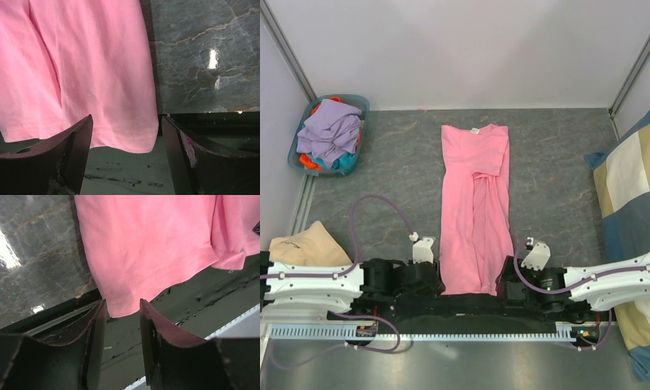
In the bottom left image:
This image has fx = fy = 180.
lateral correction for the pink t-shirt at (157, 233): 3.3 cm right
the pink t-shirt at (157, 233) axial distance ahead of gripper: 5.8 cm
